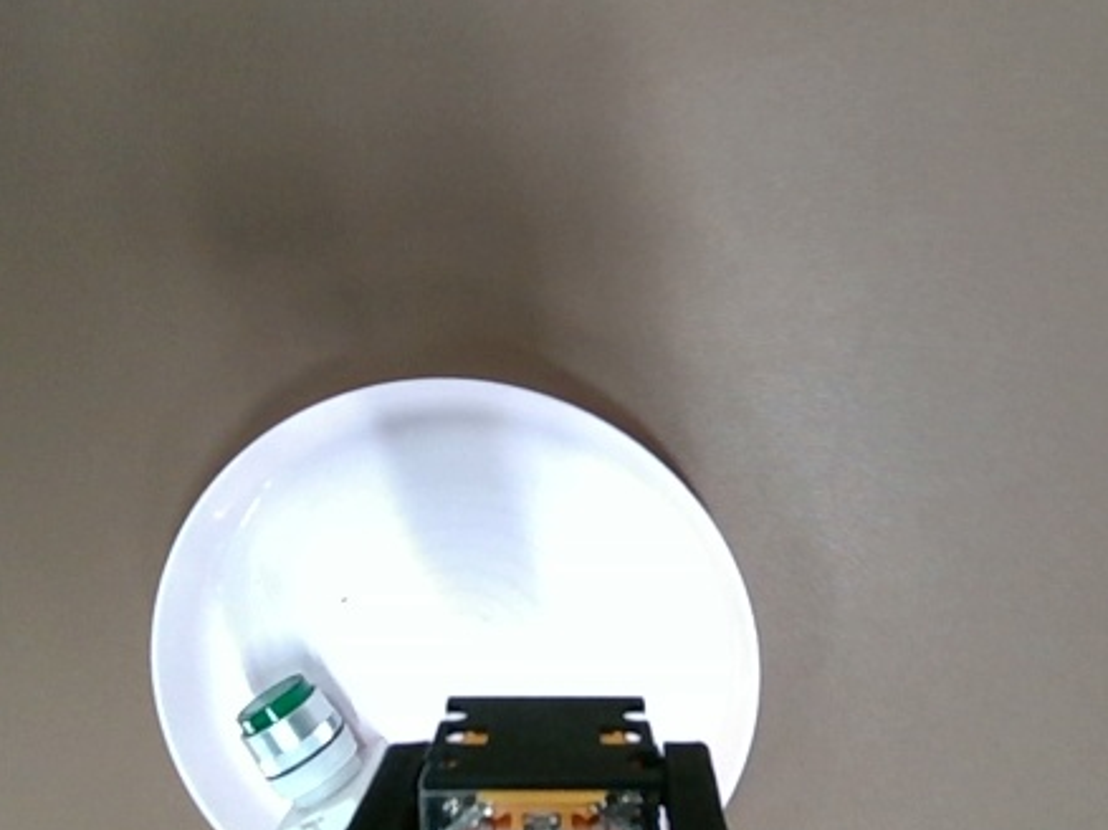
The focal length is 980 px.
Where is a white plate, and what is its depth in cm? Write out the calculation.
Pixel: (428, 540)
Opposite edges: (153, 641), (736, 569)
Span in the image = sqrt((736 - 153)**2 + (641 - 569)**2) = 587 px
Actual span ~ 17.7 cm
Distance = focal length * actual span / span in the image = 980 * 17.7 / 587 = 29.6 cm
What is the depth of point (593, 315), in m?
0.291
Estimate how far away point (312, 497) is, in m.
0.295
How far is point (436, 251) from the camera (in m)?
0.288
